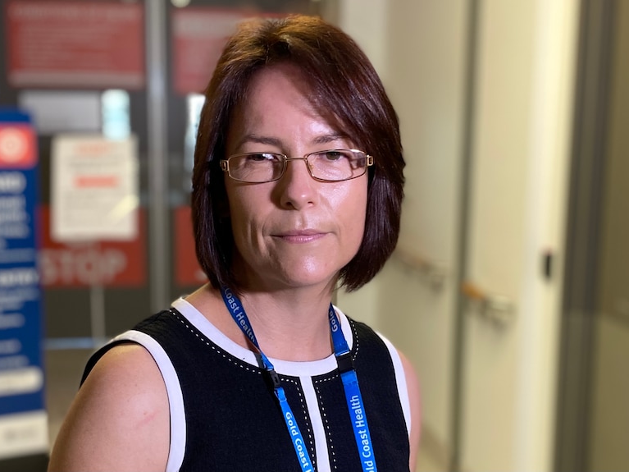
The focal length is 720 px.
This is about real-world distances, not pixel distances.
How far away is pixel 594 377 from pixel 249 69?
2202 millimetres

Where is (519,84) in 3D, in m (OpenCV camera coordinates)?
(0.80, -0.59, 2.83)

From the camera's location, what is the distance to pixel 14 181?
2.86 metres

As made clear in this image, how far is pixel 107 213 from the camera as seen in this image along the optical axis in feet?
12.1

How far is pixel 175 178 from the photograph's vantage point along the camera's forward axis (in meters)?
4.27

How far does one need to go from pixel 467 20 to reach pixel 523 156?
2.42 feet

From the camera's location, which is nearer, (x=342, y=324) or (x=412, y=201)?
(x=342, y=324)

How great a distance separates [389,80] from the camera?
282cm

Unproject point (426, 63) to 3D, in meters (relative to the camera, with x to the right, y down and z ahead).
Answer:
(0.49, -0.74, 3.12)

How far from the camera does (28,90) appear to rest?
4.07 m

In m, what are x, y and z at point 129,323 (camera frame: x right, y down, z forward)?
(-1.11, 0.53, 4.31)

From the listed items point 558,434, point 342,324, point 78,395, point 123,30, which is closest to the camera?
point 78,395

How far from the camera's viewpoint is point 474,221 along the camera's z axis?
3203mm

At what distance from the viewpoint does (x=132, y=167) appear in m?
3.94

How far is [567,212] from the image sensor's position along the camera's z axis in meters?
2.71

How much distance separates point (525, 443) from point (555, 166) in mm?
1106

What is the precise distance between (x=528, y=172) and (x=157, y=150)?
2292 millimetres

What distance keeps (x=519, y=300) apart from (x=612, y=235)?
43 centimetres

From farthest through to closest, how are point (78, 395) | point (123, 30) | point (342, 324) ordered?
point (123, 30), point (342, 324), point (78, 395)

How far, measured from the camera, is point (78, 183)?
3612 mm

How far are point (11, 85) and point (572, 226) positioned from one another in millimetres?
3108

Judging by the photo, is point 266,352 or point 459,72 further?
point 459,72

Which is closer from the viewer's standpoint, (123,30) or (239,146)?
(239,146)
